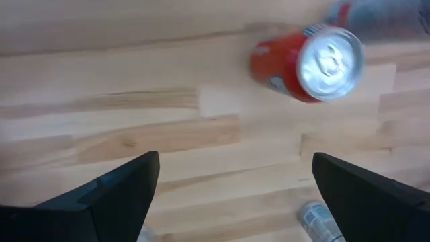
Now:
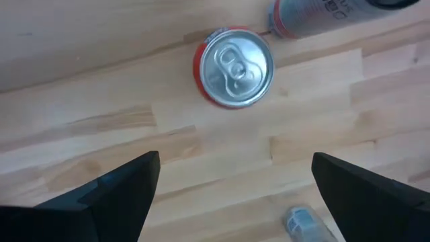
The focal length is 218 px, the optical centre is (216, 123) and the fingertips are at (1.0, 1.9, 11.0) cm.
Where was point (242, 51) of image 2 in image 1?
[339, 51]
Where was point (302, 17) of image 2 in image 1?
[380, 25]
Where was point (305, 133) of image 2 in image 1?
[333, 134]
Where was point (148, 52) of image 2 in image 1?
[205, 34]
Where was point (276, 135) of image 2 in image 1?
[308, 133]
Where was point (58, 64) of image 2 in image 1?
[108, 33]
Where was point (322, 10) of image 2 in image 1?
[414, 23]
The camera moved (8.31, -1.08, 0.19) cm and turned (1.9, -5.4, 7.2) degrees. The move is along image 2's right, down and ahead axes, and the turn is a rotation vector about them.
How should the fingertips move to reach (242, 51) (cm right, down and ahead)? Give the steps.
In image 1: (339, 51)
Lens distortion: small
Without the rotation = (339, 51) rotated by (-1.9, 5.4, -7.2) degrees = (356, 38)
Disparity in x = 356 − 242 = 114 px
Pixels from centre = 356 − 216 = 140 px
Depth = (focal length × move right − pixels from centre × move ahead) ÷ disparity = (218 × 8.31 − 140 × 0.19) ÷ 114 = (1811.58 − 26.6) ÷ 114 = 1784.98 ÷ 114 = 15.7 cm
Right of the camera = (x − centre x) × depth ÷ focal length = (242 − 216) × 15.7 ÷ 218 = 1.9 cm
Down from the camera = (y − centre y) × depth ÷ focal length = (51 − 123) × 15.7 ÷ 218 = -5.2 cm
Offset = (right, down, depth) − fingertips = (1.9, -5.2, 15.7) − (1.0, 1.9, 11.0) = (0.9, -7.1, 4.7) cm
Is that point where the fingertips would close? no
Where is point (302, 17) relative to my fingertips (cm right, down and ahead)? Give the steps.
In image 1: (380, 25)
Lens distortion: small
Without the rotation = (380, 25) rotated by (-1.9, 5.4, -7.2) degrees = (397, 4)
Disparity in x = 397 − 302 = 95 px
Pixels from centre = 397 − 216 = 181 px
Depth = (focal length × move right − pixels from centre × move ahead) ÷ disparity = (218 × 8.31 − 181 × 0.19) ÷ 95 = (1811.58 − 34.39) ÷ 95 = 1777.19 ÷ 95 = 18.7 cm
Right of the camera = (x − centre x) × depth ÷ focal length = (302 − 216) × 18.7 ÷ 218 = 7.4 cm
Down from the camera = (y − centre y) × depth ÷ focal length = (17 − 123) × 18.7 ÷ 218 = -9.1 cm
Offset = (right, down, depth) − fingertips = (7.4, -9.1, 18.7) − (1.0, 1.9, 11.0) = (6.4, -11.0, 7.7) cm
Is that point where the fingertips would close? no
